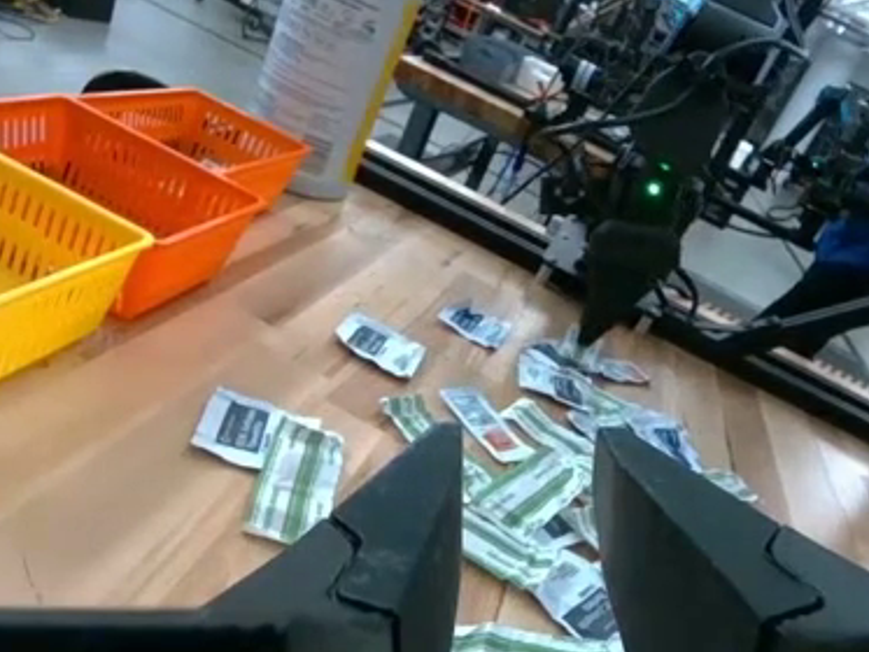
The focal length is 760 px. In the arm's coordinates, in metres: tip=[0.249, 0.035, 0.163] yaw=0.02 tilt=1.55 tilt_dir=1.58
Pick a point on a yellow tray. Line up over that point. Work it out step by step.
Yellow tray: pixel (1, 257)
Going straight down, the gripper lands: below the picture
Gap right in the picture ≈ -0.208 m
Gap up in the picture ≈ 0.273 m
Picture right, in the arm's axes = (cos(yaw), sin(yaw)) = (cos(0.02), sin(0.02)) = (1.000, 0.020)
Picture up, in the arm's axes = (-sin(yaw), cos(yaw)) = (-0.020, 1.000)
Move = gap right × picture right + gap up × picture up = -0.208 × (1.000, 0.020) + 0.273 × (-0.020, 1.000) = (-0.213, 0.269) m
New position = tip + move = (0.249, 0.035) + (-0.213, 0.269) = (0.036, 0.304) m
Distance to move = √((-0.213)² + 0.269²) = 0.343 m
Already lined up (within 0.02 m)? 0.343 ≥ 0.02, so no
